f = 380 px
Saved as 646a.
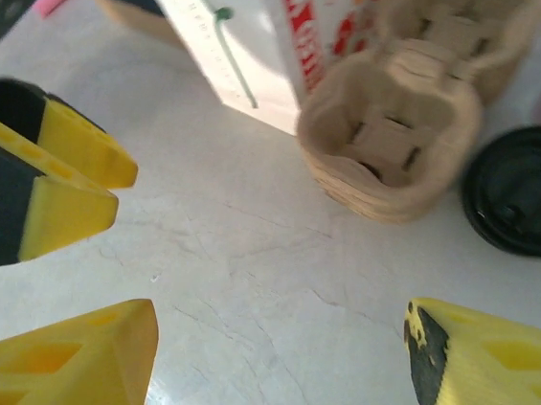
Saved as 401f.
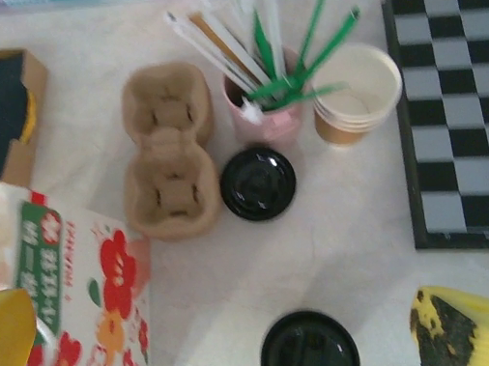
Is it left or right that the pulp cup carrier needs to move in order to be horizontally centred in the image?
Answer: right
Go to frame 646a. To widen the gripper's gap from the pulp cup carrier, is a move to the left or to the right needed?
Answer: left
